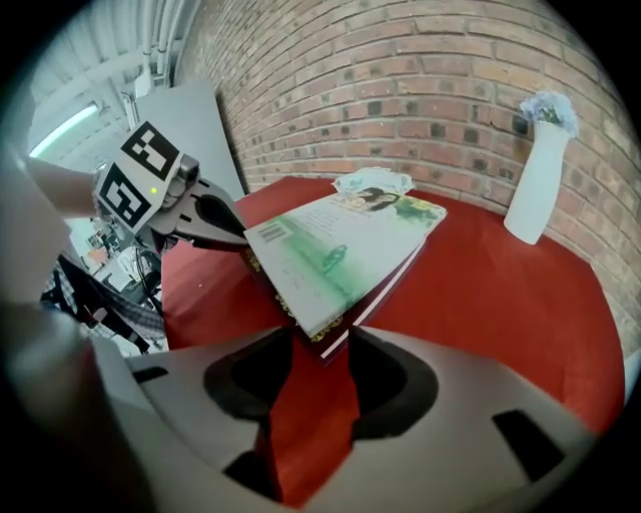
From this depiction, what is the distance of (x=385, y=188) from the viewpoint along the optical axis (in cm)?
31.2

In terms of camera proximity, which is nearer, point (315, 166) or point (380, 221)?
point (380, 221)

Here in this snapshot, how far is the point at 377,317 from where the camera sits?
13.6 centimetres

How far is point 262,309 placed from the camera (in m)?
0.16

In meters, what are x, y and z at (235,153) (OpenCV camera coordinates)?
(-0.613, -0.746, 0.916)

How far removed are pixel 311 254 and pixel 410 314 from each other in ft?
0.37

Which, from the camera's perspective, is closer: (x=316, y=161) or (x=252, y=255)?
(x=252, y=255)

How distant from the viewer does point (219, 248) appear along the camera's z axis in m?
0.18

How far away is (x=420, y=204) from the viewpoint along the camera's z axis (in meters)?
0.17

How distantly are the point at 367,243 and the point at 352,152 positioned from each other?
1.512 feet

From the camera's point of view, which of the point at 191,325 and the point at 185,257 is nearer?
the point at 191,325

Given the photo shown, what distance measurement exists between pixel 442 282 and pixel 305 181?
564mm

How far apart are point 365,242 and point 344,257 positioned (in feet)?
0.09

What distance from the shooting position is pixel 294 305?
99 millimetres

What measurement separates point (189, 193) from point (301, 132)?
22.08 inches

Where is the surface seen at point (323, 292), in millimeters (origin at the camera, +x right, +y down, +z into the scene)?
(3, 26, 105)

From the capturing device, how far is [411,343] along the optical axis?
65 mm

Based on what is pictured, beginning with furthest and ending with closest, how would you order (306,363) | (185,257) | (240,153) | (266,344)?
(240,153) > (185,257) > (306,363) > (266,344)

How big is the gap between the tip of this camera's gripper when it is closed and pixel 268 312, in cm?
7.1

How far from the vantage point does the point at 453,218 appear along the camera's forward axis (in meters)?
0.24

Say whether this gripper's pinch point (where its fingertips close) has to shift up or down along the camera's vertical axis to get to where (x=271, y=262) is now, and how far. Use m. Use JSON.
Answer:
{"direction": "up", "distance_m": 0.047}

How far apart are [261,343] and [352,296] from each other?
2.48 inches

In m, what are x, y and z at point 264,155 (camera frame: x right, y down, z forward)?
(-0.301, -0.551, 0.731)

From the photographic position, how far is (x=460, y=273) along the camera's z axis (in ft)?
0.50

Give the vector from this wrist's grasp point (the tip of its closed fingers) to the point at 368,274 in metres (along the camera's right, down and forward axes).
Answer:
(0.044, -0.039, 0.004)

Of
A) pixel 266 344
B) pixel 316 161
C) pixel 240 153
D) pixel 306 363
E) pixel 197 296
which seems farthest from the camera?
pixel 240 153

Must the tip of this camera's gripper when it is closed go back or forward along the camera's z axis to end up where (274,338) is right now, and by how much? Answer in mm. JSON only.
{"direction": "back", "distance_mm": 27}
